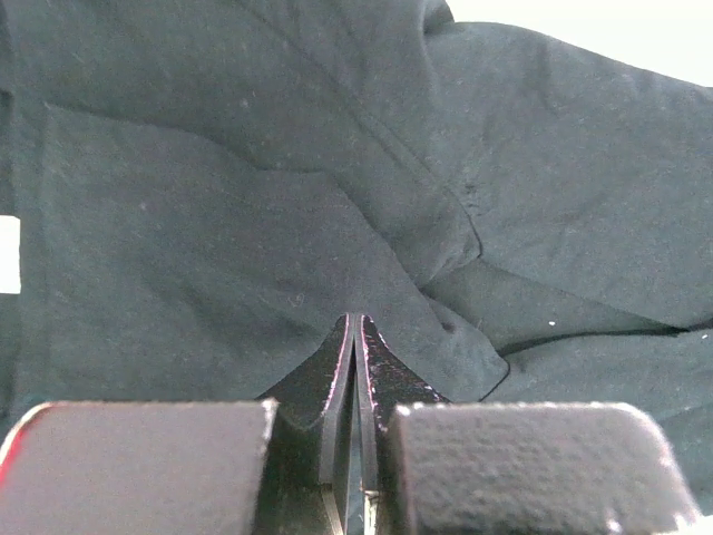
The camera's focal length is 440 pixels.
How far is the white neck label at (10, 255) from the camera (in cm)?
18.9
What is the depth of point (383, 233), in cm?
19.7
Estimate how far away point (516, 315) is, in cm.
22.1
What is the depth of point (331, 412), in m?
0.071
